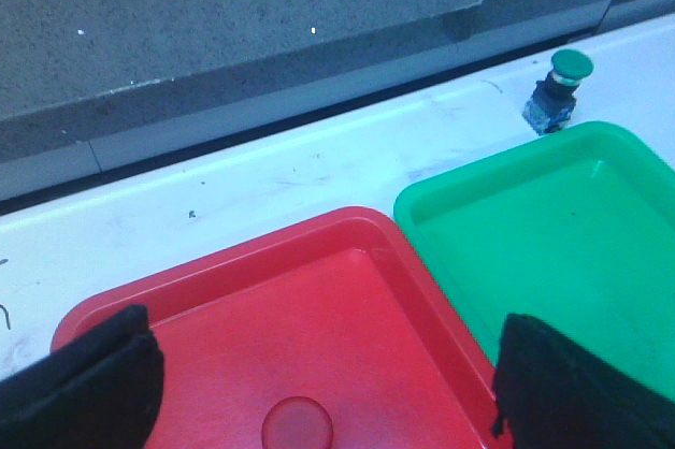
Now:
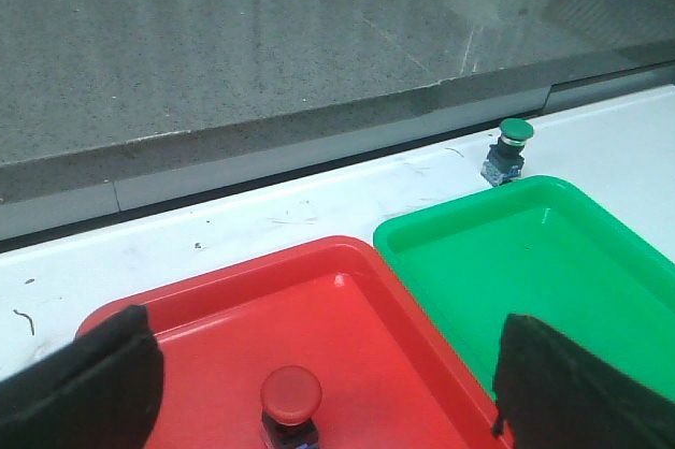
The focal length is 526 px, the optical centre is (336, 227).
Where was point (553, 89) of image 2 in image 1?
[612, 3]
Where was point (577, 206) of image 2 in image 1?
[636, 160]
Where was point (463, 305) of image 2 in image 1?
[497, 288]
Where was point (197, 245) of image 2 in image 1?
[191, 214]
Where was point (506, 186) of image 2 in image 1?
[553, 136]
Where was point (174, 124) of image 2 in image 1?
[154, 69]
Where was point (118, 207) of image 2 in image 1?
[98, 167]
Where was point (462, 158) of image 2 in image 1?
[501, 94]
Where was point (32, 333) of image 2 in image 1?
[8, 327]
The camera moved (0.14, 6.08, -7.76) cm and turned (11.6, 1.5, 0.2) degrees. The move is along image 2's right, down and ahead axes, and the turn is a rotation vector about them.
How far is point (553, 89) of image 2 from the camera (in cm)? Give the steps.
In image 1: (612, 3)
Lens distortion: small
With the camera's turn undone = (612, 3) rotated by (-11.6, -1.5, -0.2) degrees = (578, 121)
Parallax in y = 121 - 89 = 32 px
Pixels from centre = 121 - 227 = -106 px
Depth = (focal length × move down - pixels from centre × move ahead) / parallax = (526 × 6.08 - (-106) × (-7.76)) / 32 = (3198.08 - 822.56) / 32 = 2375.52 / 32 = 74.2 cm
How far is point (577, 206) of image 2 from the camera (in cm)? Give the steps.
In image 1: (636, 160)
Lens distortion: small
With the camera's turn undone = (636, 160) rotated by (-11.6, -1.5, -0.2) degrees = (616, 266)
Parallax in y = 266 - 206 = 60 px
Pixels from centre = 266 - 227 = 39 px
Depth = (focal length × move down - pixels from centre × move ahead) / parallax = (526 × 6.08 - 39 × (-7.76)) / 60 = (3198.08 - (-302.64)) / 60 = 3500.72 / 60 = 58.3 cm
